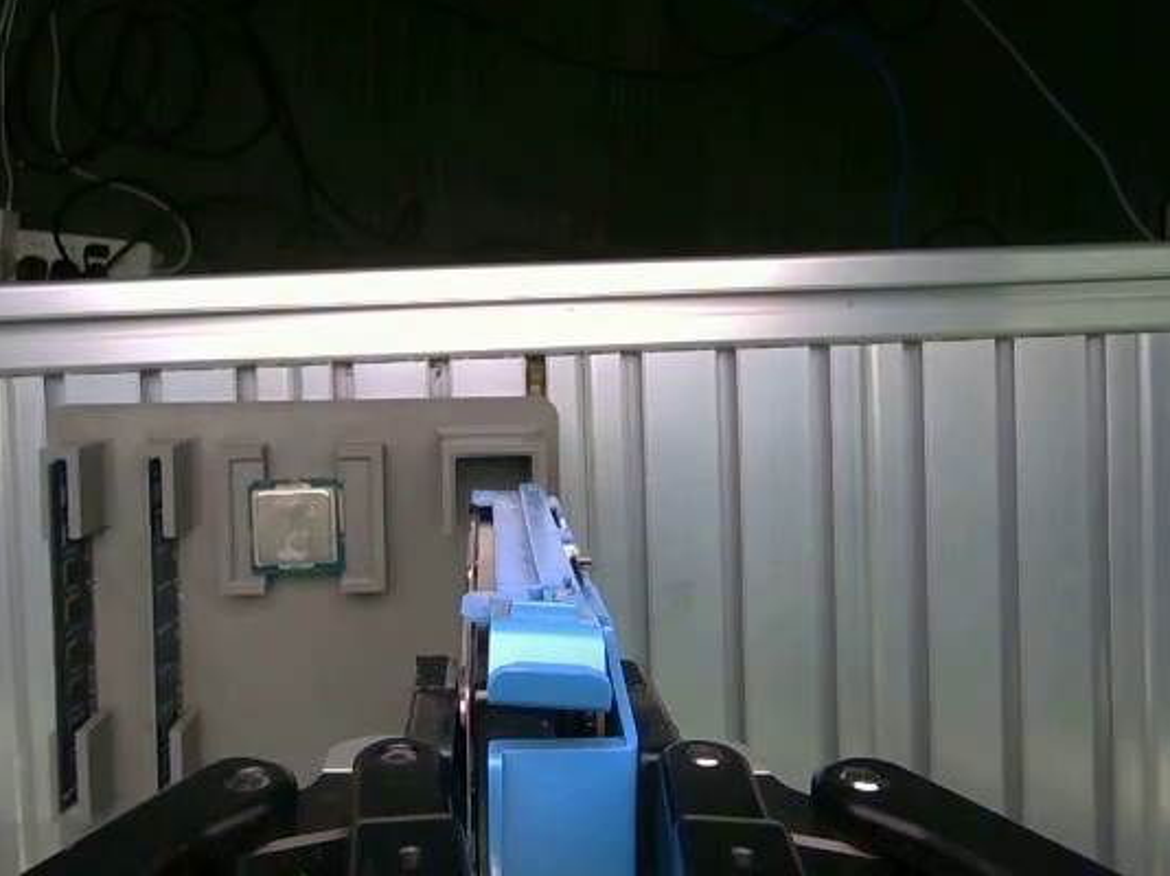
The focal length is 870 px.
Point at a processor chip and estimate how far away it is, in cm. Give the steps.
Location: (294, 515)
Opposite edges: (294, 483), (297, 573)
Size in the image = √((297 - 294)² + (573 - 483)²) = 90 px
Actual size ≈ 3.6 cm
Distance from the camera = focal length × actual size / size in the image = 870 × 3.6 / 90 = 34.8 cm
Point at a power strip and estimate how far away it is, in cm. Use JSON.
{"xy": [16, 252], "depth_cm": 117.3}
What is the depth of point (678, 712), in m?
0.367
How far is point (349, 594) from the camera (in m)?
0.351
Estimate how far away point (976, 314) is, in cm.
36.5
